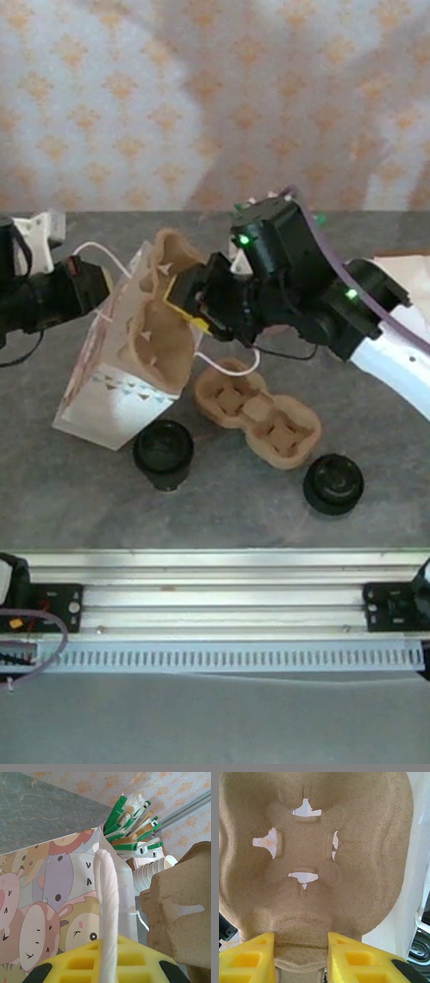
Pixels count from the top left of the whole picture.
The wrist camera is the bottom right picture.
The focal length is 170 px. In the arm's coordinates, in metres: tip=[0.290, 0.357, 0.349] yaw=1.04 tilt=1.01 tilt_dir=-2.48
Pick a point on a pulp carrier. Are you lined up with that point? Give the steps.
Pulp carrier: at (304, 860)
Going straight down, the gripper lands at: (302, 940)
Offset right in the image ≈ -0.030 m
Offset up in the image ≈ 0.041 m
Image right, in the arm's axes = (cos(yaw), sin(yaw)) = (cos(1.04), sin(1.04)) = (0.506, 0.862)
Image up, in the arm's axes = (-sin(yaw), cos(yaw)) = (-0.862, 0.506)
Move = offset right × image right + offset up × image up = -0.030 × (0.506, 0.862) + 0.041 × (-0.862, 0.506) = (-0.051, -0.005) m
Goal = tip + move = (0.290, 0.357) + (-0.051, -0.005) = (0.239, 0.352) m
Distance to move = √((-0.051)² + (-0.005)²) = 0.051 m
Lined up (within 0.02 m)? 0.051 ≥ 0.02, so no
